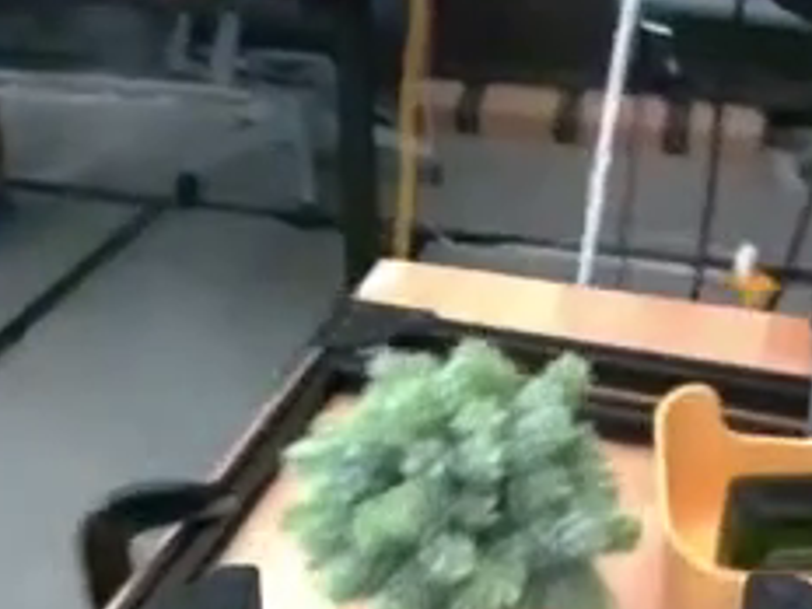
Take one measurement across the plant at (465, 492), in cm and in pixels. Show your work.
True size ≈ 12.9 cm
Edges: (301, 544), (599, 451)
Size in the image = √((599 − 301)² + (544 − 451)²) = 312 px
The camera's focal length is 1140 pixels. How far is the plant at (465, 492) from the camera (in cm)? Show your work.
Depth = focal length × true size / size in the image = 1140 × 12.9 / 312 = 47.1 cm
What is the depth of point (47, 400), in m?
2.44
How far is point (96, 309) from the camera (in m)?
2.78
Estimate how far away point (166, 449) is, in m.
2.29
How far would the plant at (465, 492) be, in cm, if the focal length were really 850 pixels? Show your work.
Depth = focal length × true size / size in the image = 850 × 12.9 / 312 = 35.1 cm
